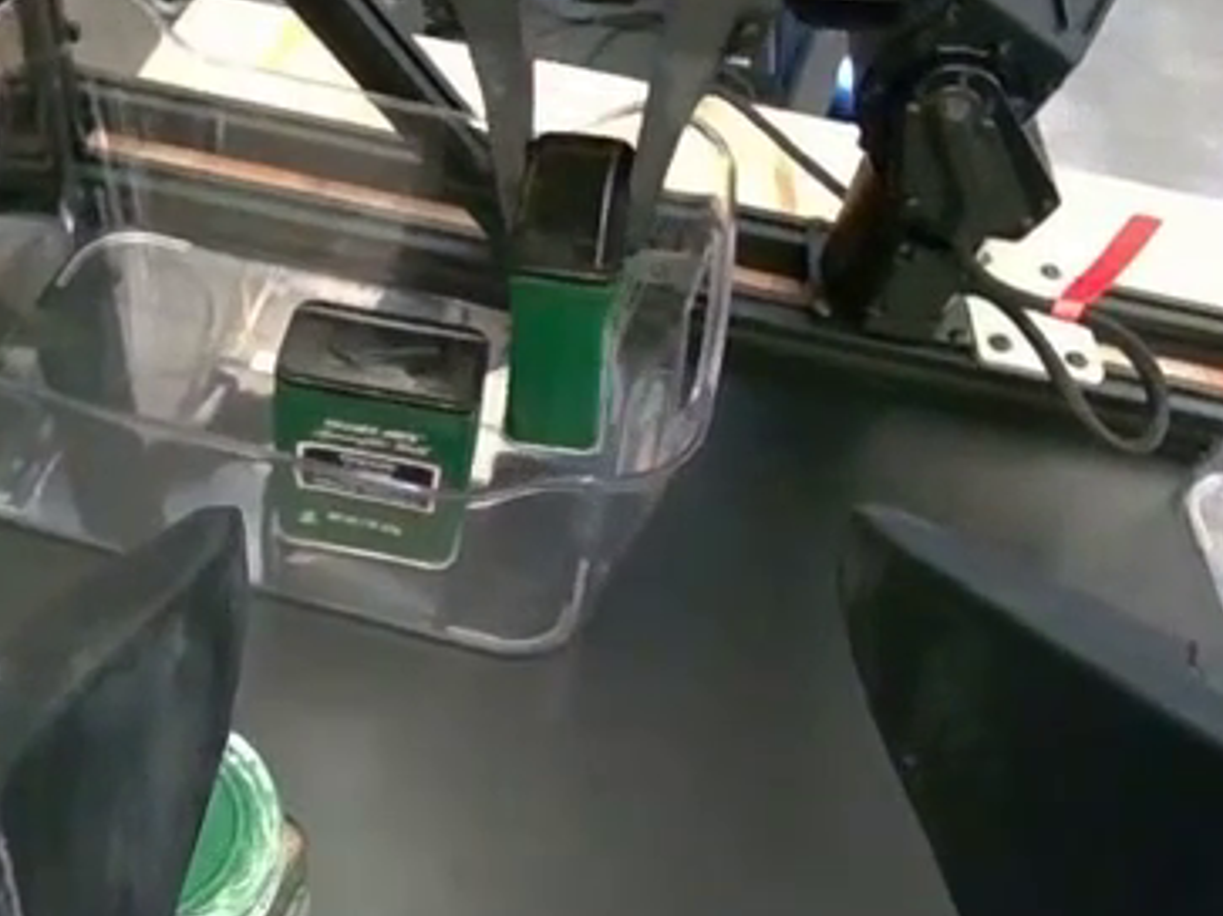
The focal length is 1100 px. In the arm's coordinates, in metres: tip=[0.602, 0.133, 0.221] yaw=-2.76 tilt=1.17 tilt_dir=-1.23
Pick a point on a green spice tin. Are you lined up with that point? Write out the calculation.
Green spice tin: pixel (560, 314)
Going straight down, the gripper lands: below the picture
Gap right in the picture: about 0.024 m
Gap up in the picture: about 0.163 m
Picture right, in the arm's axes = (cos(yaw), sin(yaw)) = (cos(-2.76), sin(-2.76)) = (-0.928, -0.372)
Picture up, in the arm's axes = (-sin(yaw), cos(yaw)) = (0.372, -0.928)
Move = gap right * picture right + gap up * picture up = 0.024 * (-0.928, -0.372) + 0.163 * (0.372, -0.928) = (0.038, -0.160) m
New position = tip + move = (0.602, 0.133) + (0.038, -0.160) = (0.640, -0.027) m
Length of the move = sqrt(0.038^2 + (-0.160)^2) = 0.164 m
Lined up (within 0.02 m)? 0.164 >= 0.02, so no
